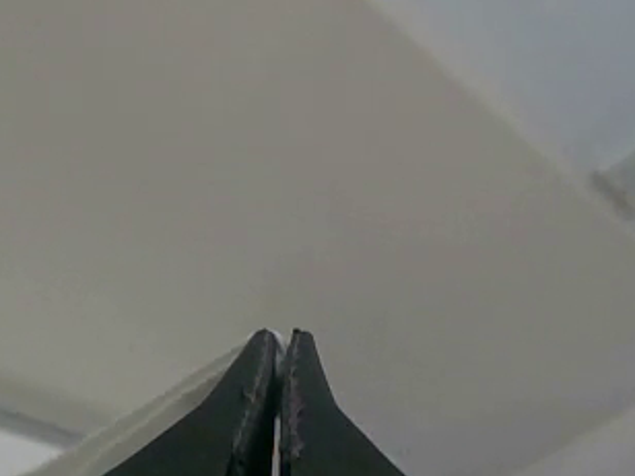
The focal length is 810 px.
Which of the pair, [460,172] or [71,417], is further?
[71,417]

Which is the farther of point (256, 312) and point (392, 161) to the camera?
point (256, 312)

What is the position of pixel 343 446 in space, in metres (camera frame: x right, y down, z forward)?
(0.003, 0.024, 0.091)

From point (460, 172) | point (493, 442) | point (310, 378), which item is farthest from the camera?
point (493, 442)

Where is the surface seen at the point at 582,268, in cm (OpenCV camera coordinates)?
(25.9, 3.0, 79.2)

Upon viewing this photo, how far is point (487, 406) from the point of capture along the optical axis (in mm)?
951

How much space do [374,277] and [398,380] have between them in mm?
180

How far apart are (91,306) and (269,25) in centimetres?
30.8

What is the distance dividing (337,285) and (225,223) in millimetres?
135

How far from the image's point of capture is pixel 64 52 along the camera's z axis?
1.733 ft

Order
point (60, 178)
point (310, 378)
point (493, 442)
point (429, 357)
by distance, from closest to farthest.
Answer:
point (310, 378), point (60, 178), point (429, 357), point (493, 442)

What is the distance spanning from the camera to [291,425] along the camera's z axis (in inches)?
3.85

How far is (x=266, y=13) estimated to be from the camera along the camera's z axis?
1.761 feet

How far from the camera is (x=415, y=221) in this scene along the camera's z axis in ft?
2.298

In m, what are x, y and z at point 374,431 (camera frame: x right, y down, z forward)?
(0.067, 0.228, 0.950)

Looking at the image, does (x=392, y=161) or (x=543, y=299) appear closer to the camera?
(x=392, y=161)

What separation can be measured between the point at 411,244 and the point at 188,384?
270 mm

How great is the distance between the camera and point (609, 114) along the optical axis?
2.393 ft

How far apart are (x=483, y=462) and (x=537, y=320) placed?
0.299m

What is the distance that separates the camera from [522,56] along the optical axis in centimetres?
66.8

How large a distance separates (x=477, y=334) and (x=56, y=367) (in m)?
0.421

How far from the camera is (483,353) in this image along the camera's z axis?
0.869m

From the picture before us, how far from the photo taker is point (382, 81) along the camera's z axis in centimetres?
59.2
